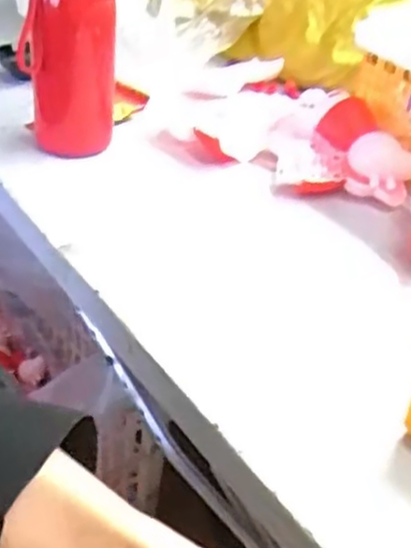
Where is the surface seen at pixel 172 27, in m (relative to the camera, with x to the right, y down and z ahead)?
(-0.037, -0.260, 0.780)

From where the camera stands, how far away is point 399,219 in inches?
24.00

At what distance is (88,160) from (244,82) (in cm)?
25.6

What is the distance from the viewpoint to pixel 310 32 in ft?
2.57

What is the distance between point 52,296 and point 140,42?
0.52 metres

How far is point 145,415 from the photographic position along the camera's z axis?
85.7 centimetres

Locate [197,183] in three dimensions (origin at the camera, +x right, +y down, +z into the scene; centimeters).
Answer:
(-0.9, -8.1, 65.7)

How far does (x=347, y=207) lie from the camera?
1.993ft

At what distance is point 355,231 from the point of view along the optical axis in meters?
0.58

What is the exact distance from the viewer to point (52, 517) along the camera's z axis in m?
0.23

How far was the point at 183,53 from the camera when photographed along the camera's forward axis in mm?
790

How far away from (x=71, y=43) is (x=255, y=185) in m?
0.19

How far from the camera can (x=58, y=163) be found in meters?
0.64

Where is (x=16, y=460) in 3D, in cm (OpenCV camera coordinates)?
(-6.8, 6.7, 24.5)

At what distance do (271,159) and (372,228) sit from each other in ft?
0.39

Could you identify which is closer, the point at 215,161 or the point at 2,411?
the point at 2,411

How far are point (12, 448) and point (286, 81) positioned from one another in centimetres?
63.7

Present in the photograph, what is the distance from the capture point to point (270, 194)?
625 mm

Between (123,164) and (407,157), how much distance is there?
0.808ft
